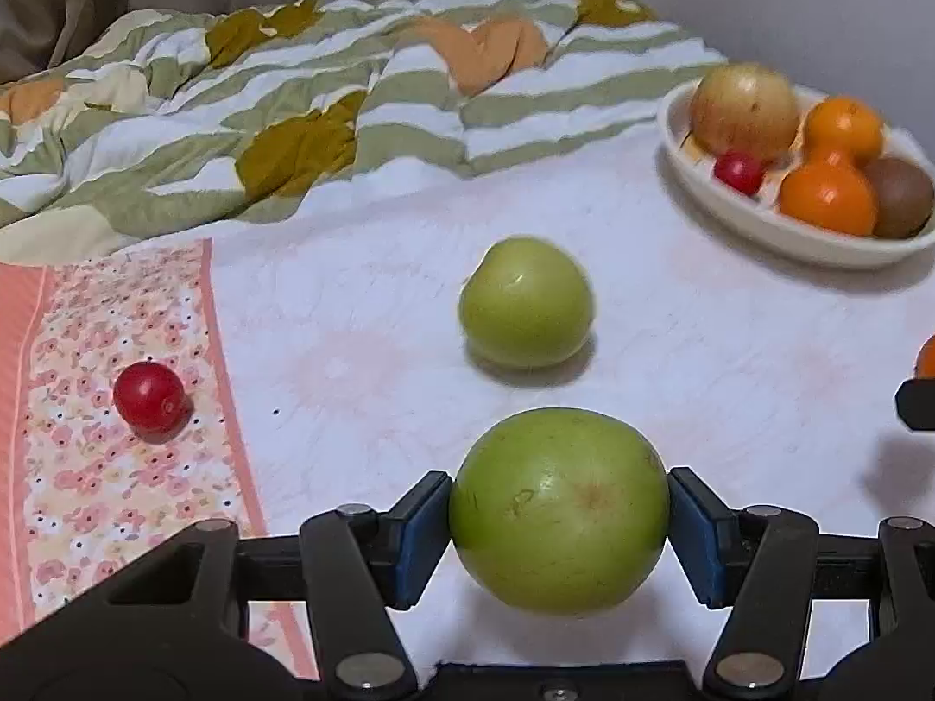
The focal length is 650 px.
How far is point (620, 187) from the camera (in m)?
0.377
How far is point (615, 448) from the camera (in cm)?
13.2
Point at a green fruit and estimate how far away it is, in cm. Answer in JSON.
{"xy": [558, 502], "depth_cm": 12.2}
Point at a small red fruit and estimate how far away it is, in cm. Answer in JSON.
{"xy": [150, 397], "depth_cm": 22.1}
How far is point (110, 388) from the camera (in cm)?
24.1
